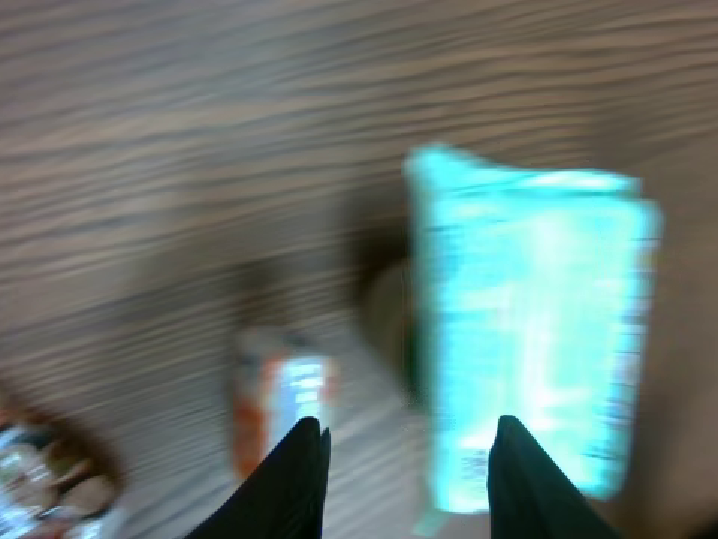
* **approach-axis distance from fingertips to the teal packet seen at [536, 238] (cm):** 6.4
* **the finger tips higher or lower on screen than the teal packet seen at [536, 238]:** lower
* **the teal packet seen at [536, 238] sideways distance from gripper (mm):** right: 40
